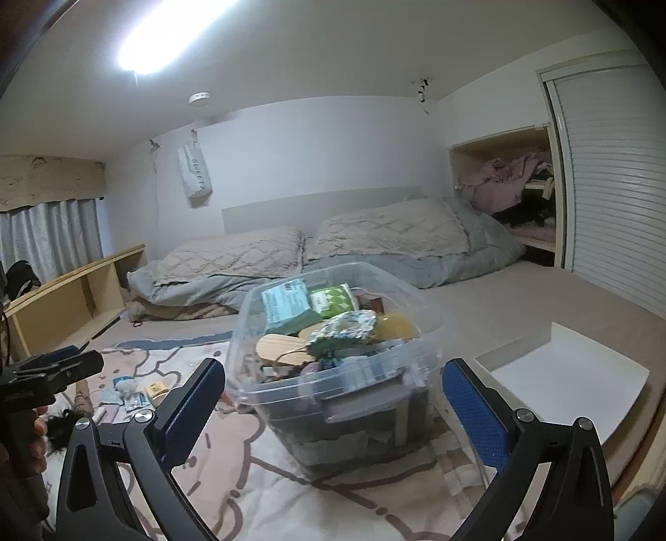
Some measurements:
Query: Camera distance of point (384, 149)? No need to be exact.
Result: Depth: 1.29 m.
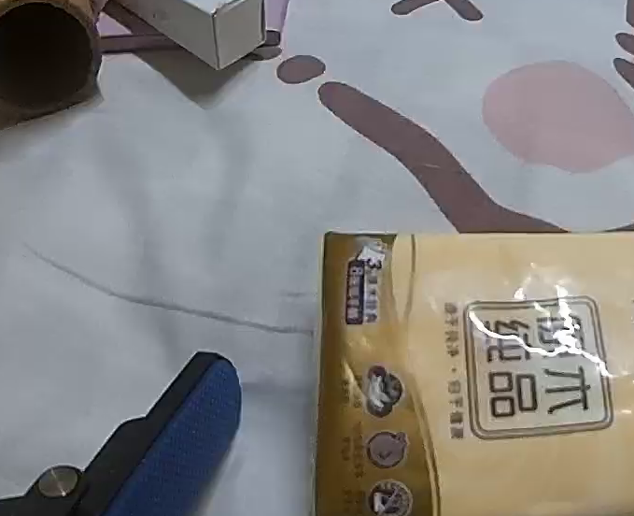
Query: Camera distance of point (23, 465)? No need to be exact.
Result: Depth: 0.10 m.
